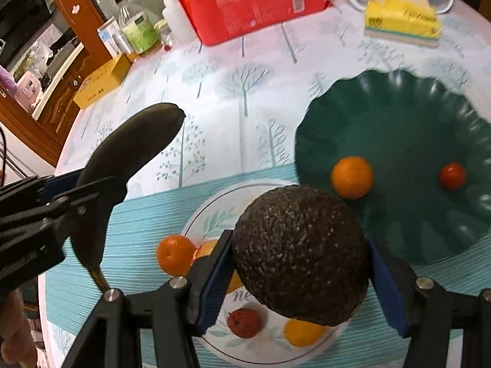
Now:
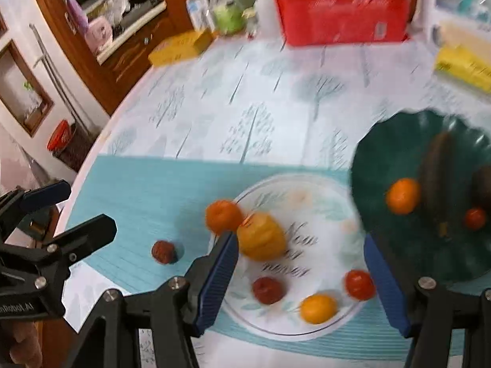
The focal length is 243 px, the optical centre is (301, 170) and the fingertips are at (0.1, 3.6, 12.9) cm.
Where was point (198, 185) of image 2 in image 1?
[144, 225]
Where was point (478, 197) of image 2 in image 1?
[450, 152]
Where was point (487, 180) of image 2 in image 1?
[454, 131]
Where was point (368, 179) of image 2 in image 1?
[318, 165]
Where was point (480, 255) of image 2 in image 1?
[470, 218]
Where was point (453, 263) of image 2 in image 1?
[441, 236]
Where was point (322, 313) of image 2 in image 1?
[311, 332]
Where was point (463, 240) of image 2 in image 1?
[446, 207]
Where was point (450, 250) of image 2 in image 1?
[434, 222]
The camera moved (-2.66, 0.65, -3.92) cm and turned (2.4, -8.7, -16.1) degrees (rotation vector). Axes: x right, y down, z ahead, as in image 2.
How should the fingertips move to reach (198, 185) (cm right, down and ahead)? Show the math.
In image 1: (144, 225)
Lens distortion: too large to triangulate
Estimated depth ≈ 33.0 cm
Right of the camera ≈ -14.9 cm
Down from the camera ≈ 2.2 cm
Offset = (right, down, depth) − fingertips = (-14.9, 2.2, 33.0) − (0.1, 3.6, 12.9) = (-15.0, -1.4, 20.1) cm
Would closing now pinch that exact spot? no
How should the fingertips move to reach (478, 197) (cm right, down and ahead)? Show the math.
In image 1: (450, 152)
Lens distortion: too large to triangulate
Estimated depth ≈ 22.2 cm
Right of the camera ≈ 20.3 cm
Down from the camera ≈ 3.0 cm
Offset = (right, down, depth) − fingertips = (20.3, 3.0, 22.2) − (0.1, 3.6, 12.9) = (20.2, -0.6, 9.3) cm
Would closing now pinch that exact spot? no
